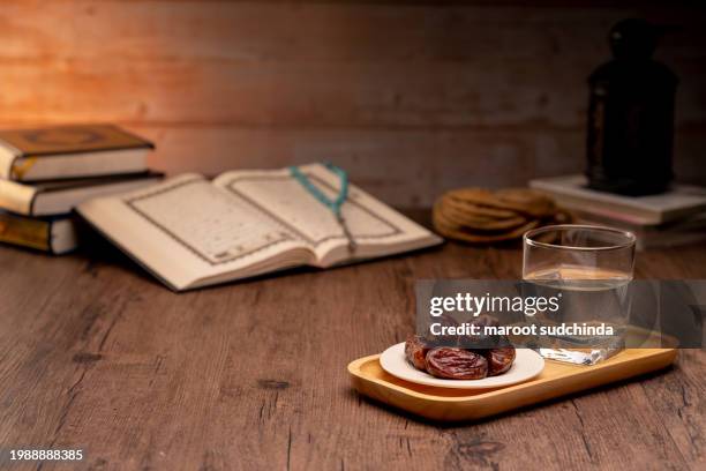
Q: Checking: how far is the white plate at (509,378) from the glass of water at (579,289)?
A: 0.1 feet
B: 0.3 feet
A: B: 0.3 feet
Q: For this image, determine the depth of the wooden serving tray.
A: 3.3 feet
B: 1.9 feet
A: A: 3.3 feet
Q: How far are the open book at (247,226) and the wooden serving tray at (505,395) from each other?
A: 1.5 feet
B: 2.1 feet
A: A: 1.5 feet
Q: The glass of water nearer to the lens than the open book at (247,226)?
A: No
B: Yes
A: B: Yes
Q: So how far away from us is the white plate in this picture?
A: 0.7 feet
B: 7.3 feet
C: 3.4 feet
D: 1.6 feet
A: C: 3.4 feet
